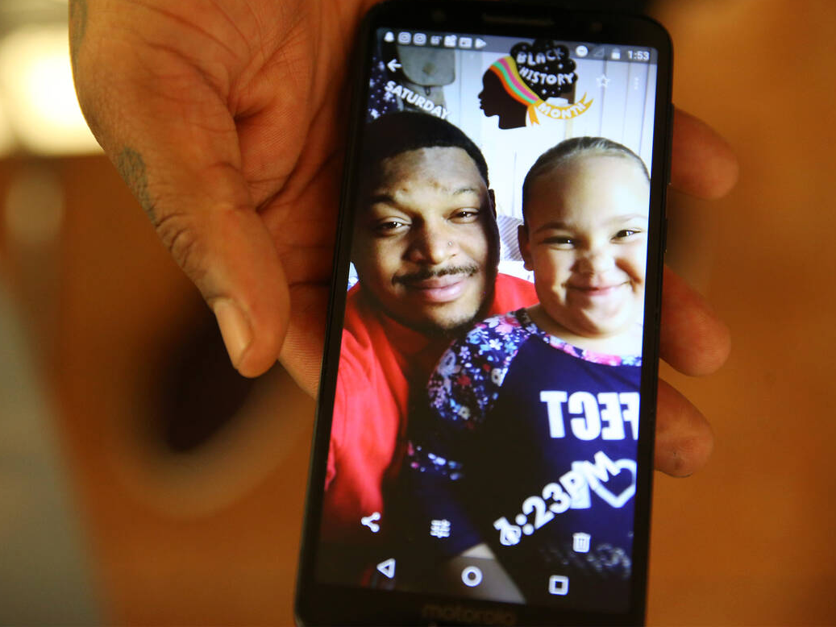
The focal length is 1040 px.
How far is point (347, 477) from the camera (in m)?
0.23
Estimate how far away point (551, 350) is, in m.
0.23
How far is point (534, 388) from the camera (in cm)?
23.0
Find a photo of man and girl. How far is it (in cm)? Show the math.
Pixel: (492, 352)
Edge pixels: (469, 592), (519, 47)
Apparent size = √((519 - 469)² + (592 - 47)²) = 547 px
Physical size ≈ 12.2 cm
Depth = focal length · physical size / apparent size = 1040 · 12.2 / 547 = 23.2 cm
